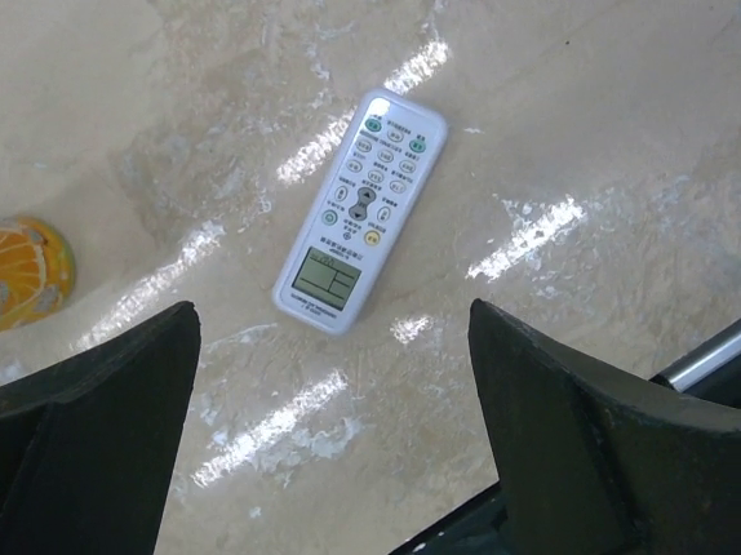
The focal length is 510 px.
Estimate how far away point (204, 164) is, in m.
0.296
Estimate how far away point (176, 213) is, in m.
0.302
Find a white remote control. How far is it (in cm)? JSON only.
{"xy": [395, 136], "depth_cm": 26.1}
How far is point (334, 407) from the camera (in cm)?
30.6
